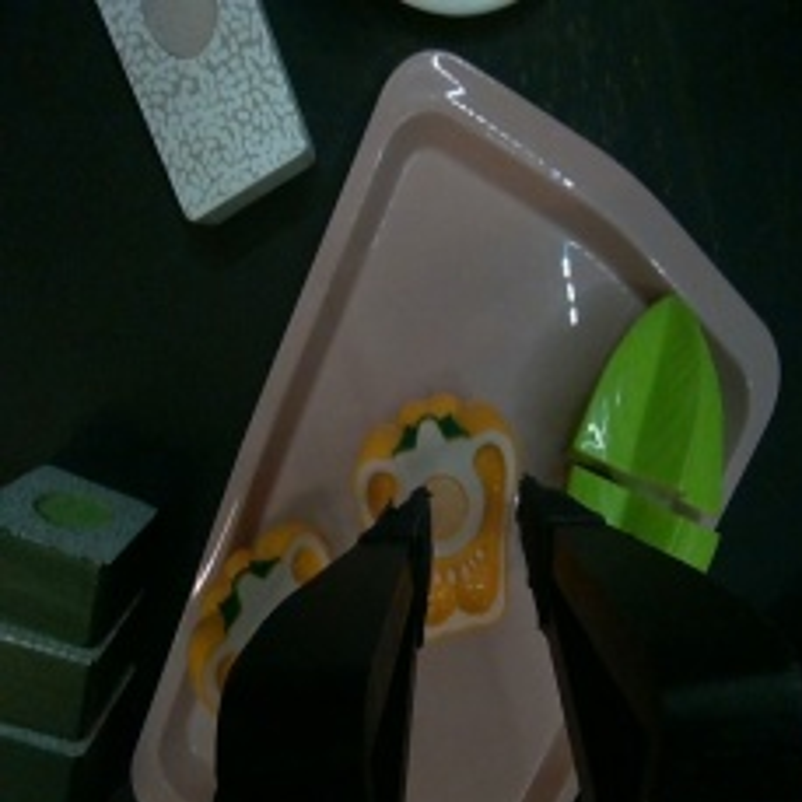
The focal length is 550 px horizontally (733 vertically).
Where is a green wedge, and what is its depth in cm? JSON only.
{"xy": [656, 436], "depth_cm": 16.2}
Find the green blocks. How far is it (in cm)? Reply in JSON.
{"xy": [71, 597], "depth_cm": 15.1}
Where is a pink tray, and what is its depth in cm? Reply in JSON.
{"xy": [488, 281], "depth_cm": 18.3}
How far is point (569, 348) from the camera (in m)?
0.188
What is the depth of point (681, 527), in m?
0.160
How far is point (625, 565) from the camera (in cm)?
9.6
